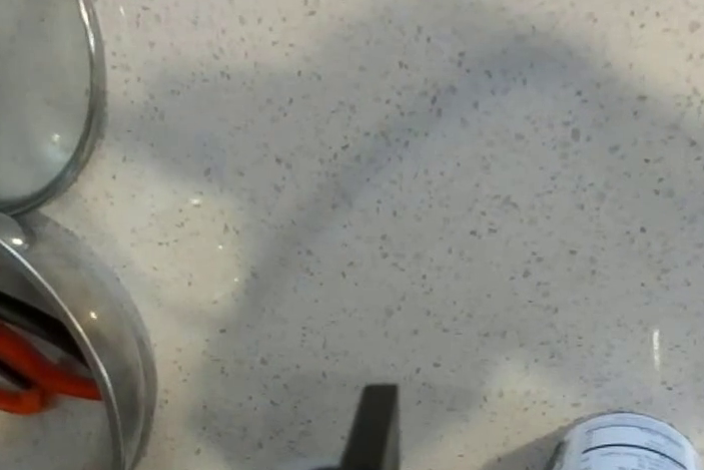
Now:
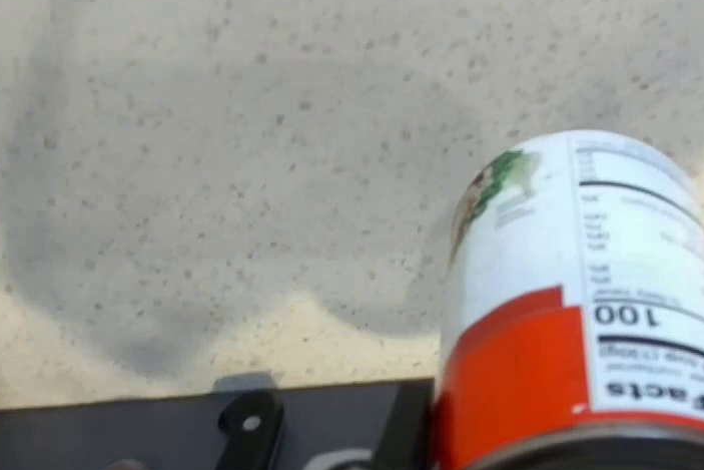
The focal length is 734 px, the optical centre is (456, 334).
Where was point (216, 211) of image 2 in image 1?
hidden
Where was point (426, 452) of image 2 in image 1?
moved
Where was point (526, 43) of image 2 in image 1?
[590, 349]
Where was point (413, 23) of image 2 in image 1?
[518, 326]
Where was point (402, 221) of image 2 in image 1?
[487, 452]
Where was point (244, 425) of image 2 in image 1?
out of view
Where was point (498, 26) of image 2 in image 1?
[573, 336]
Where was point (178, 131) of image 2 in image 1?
[350, 366]
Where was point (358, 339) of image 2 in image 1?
out of view
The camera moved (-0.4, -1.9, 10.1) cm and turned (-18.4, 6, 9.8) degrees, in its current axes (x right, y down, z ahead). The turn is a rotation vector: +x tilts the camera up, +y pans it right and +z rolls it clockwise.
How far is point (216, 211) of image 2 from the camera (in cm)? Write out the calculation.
Match in image 1: hidden, so can't triangulate
Depth ≈ 27.4 cm
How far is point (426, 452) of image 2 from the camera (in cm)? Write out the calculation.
Match in image 1: it moved, so can't triangulate
Depth ≈ 14.2 cm
